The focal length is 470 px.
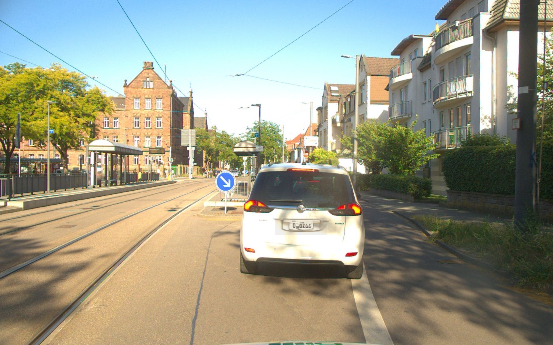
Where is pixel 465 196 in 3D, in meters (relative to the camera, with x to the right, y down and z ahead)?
(7.08, 0.98, 17.85)

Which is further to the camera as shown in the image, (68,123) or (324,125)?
(324,125)

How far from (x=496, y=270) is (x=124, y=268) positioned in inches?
236

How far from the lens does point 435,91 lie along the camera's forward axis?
29074 millimetres

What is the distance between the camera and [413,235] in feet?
38.9

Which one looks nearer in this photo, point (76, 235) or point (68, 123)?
point (76, 235)

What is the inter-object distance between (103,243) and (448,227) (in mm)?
7613

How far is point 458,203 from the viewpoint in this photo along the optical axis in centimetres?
1845

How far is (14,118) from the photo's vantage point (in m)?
51.4

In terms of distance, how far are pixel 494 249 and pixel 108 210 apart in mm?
13780

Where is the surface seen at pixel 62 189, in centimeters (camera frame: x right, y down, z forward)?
(-1240, 106, 2633)

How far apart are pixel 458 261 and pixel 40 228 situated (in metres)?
10.3

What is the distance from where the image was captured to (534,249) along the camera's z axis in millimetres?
7399

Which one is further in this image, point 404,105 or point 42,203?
point 404,105

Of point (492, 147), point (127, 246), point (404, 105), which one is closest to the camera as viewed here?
point (127, 246)

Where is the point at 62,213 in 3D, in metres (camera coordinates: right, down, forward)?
(-7.85, 1.49, 16.67)

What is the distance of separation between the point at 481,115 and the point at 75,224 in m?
20.8

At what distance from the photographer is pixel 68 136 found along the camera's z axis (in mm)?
52570

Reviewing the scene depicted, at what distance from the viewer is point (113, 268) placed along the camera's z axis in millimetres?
7412

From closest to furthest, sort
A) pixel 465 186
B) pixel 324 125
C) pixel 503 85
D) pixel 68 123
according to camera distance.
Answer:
pixel 465 186 → pixel 503 85 → pixel 68 123 → pixel 324 125

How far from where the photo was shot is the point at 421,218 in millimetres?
14666

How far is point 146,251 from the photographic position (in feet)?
29.1

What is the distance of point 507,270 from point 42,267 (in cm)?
725
